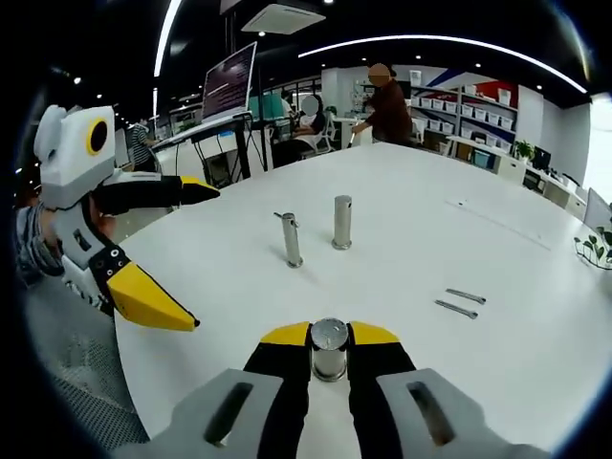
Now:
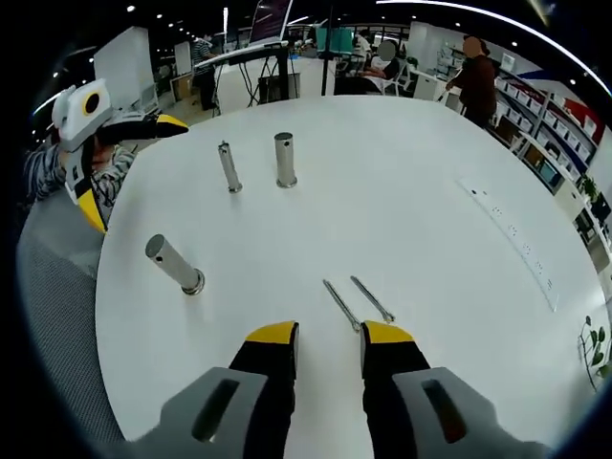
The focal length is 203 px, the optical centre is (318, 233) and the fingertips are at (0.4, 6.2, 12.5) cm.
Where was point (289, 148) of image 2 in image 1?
[349, 209]
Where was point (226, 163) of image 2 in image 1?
[289, 235]
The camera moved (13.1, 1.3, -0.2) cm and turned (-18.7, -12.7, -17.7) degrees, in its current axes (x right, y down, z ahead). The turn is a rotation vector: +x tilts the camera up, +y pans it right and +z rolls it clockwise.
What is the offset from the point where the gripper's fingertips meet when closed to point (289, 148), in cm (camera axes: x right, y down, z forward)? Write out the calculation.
Same point in image 1: (349, 209)
Lens distortion: small
Corrected for the turn = (349, 209) rotated by (18.7, 12.7, 17.7) degrees = (421, 154)
Disparity in x = 421 - 289 = 132 px
Pixels from centre = 421 - 318 = 103 px
Depth = (focal length × move right - pixels from centre × move ahead) / disparity = (203 × 13.1 - 103 × (-0.2)) / 132 = (2659.3 - (-20.6)) / 132 = 2679.9 / 132 = 20.3 cm
Right of the camera ≈ -3.1 cm
Down from the camera ≈ -9.2 cm
From the fingertips = (right, down, depth) - fingertips = (-3.1, -9.2, 20.3) - (0.4, 6.2, 12.5) = (-3.5, -15.4, 7.8) cm
Is that point where the fingertips would close? no
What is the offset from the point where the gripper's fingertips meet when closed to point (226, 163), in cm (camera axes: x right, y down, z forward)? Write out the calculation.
Same point in image 1: (289, 235)
Lens distortion: too large to triangulate
Depth ≈ 19.7 cm
Right of the camera ≈ -10.1 cm
Down from the camera ≈ -7.8 cm
From the fingertips = (right, down, depth) - fingertips = (-10.1, -7.8, 19.7) - (0.4, 6.2, 12.5) = (-10.5, -14.0, 7.2) cm
Is that point where the fingertips would close? no
